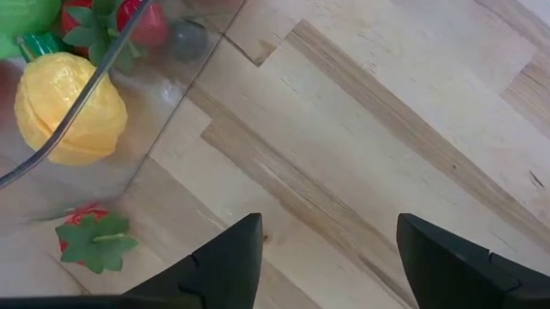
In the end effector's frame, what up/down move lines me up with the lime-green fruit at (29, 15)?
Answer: up: 7.6 centimeters
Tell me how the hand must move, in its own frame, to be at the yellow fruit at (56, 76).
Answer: left: 13.6 centimeters; up: 4.7 centimeters; forward: 6.6 centimeters
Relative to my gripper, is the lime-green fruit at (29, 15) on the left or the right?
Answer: left
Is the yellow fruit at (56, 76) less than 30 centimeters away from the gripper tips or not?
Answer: yes
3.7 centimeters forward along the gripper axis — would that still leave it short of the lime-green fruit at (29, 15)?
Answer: yes
